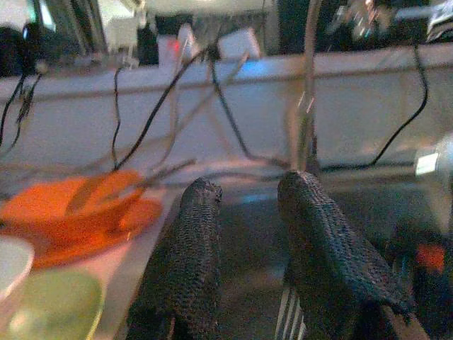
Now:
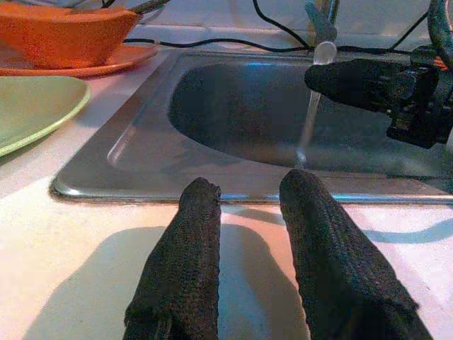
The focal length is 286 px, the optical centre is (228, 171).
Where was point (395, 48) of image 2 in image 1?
[376, 162]
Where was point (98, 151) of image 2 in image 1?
out of view
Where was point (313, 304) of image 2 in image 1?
on the gripper
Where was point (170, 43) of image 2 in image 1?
[174, 183]
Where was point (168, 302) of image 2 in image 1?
on the gripper
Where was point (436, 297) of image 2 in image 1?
out of view
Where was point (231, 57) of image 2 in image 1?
[230, 194]
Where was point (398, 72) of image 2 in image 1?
hidden
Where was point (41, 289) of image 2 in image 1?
out of view
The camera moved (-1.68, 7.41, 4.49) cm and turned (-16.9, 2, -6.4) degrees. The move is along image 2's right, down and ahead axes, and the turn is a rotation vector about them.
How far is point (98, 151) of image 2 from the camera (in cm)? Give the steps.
Same point in image 1: out of view, so can't triangulate
Depth by eye: about 17.0 cm
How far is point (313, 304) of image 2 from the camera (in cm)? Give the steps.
Same point in image 1: it moves with the camera, so can't triangulate
Depth by eye: about 6.6 cm
